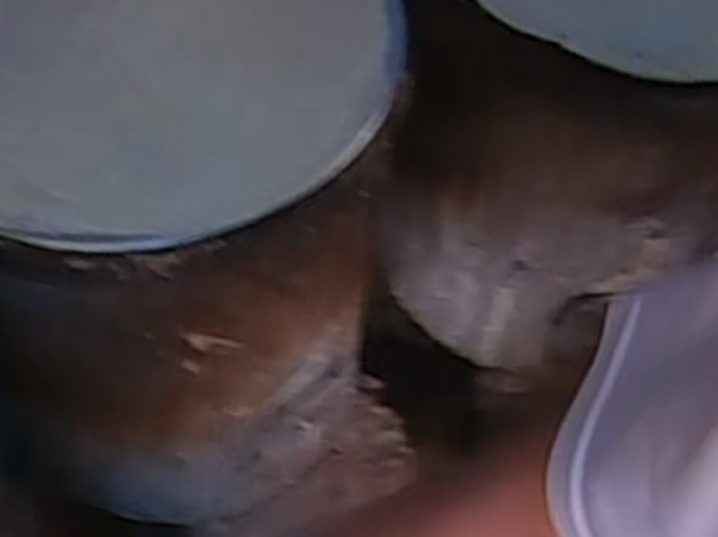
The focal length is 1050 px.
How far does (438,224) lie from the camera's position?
3.175 ft

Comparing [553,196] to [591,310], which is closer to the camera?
[553,196]

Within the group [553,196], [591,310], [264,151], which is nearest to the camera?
[264,151]

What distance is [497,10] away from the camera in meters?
0.746

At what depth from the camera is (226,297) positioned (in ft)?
2.262

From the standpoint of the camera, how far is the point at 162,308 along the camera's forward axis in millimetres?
662

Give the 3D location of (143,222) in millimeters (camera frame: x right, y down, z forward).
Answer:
(-126, -27, 607)

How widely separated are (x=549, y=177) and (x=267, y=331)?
0.264m

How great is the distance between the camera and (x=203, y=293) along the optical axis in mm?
665

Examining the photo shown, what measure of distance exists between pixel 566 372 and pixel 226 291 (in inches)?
20.76

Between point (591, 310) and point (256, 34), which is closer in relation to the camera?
point (256, 34)

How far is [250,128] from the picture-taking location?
2.208 feet

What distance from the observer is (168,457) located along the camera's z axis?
0.902 meters

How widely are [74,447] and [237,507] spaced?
19.6cm

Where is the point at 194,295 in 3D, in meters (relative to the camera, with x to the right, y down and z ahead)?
(-0.105, 0.017, 0.662)

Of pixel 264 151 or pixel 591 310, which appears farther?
pixel 591 310

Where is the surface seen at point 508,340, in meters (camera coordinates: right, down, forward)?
(0.152, 0.073, 1.089)

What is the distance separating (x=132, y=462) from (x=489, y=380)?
0.458m

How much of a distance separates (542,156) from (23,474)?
1.787 feet

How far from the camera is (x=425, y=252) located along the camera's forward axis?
1.021 meters

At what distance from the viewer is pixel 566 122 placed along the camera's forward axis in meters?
0.792

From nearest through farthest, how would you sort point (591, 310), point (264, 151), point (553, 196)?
point (264, 151)
point (553, 196)
point (591, 310)

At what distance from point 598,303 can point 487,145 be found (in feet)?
0.778
